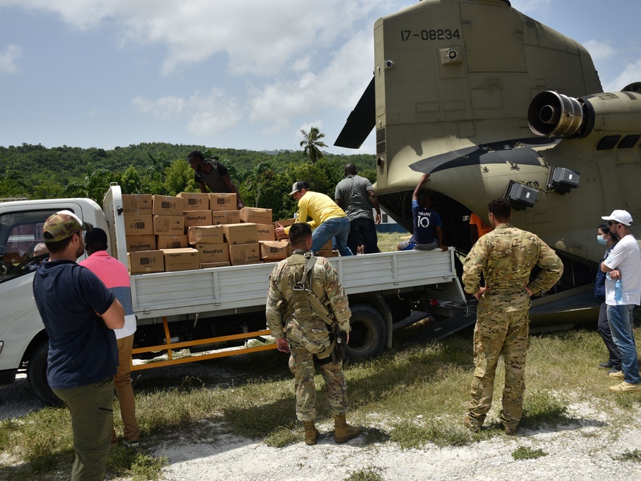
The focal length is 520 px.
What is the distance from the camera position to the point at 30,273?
223 inches

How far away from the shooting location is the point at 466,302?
7319 millimetres

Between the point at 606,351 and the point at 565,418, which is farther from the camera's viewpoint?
the point at 606,351

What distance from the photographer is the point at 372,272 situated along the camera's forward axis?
22.1ft

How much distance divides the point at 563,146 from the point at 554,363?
3811 millimetres

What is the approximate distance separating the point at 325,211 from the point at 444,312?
242 cm

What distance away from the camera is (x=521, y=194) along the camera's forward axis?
7855 mm

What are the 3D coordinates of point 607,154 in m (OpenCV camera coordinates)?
(4.84, -1.45, 8.72)

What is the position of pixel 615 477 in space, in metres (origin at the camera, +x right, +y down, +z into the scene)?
(2.19, 1.76, 3.84)

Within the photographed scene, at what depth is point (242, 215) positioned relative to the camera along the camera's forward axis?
22.2 feet

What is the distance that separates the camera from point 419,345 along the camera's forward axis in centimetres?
731

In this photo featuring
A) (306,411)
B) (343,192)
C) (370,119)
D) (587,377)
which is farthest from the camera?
(370,119)

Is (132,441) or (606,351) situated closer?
(132,441)

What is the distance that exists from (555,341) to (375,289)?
9.60 feet

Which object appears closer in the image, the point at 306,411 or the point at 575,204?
the point at 306,411

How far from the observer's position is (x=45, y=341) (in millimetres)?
5727

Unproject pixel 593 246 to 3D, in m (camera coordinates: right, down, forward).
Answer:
(4.31, 0.10, 8.18)

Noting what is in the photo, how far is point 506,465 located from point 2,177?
6821 centimetres

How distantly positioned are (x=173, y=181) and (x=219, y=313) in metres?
43.9

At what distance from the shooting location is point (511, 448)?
4351 millimetres

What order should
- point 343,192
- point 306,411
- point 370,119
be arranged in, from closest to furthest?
point 306,411 < point 343,192 < point 370,119

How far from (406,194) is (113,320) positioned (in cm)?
656

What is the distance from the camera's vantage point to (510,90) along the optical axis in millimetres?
8880
